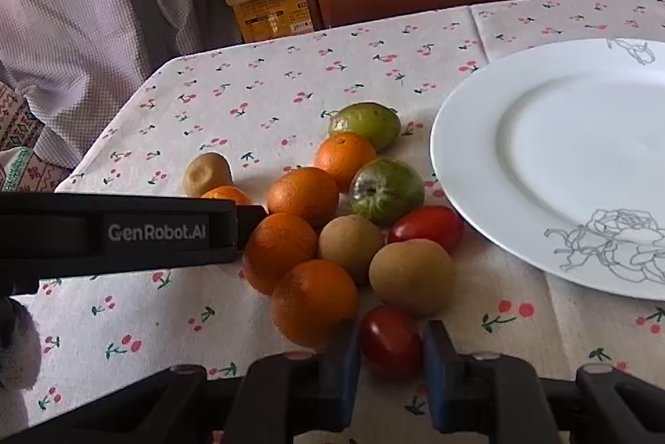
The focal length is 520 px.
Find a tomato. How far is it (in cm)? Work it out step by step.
Position in the image: (391, 340)
Edges: (392, 307), (392, 379)
Size in pixels = 379 - 307 = 72 px
Real size ~ 2.4 cm
Distance from the camera = focal length * real size / size in pixels = 520 * 2.4 / 72 = 17.3 cm
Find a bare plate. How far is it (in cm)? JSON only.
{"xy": [639, 168], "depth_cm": 21.4}
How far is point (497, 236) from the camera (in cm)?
18.6
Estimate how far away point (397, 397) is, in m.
0.16
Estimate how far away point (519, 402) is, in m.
0.08
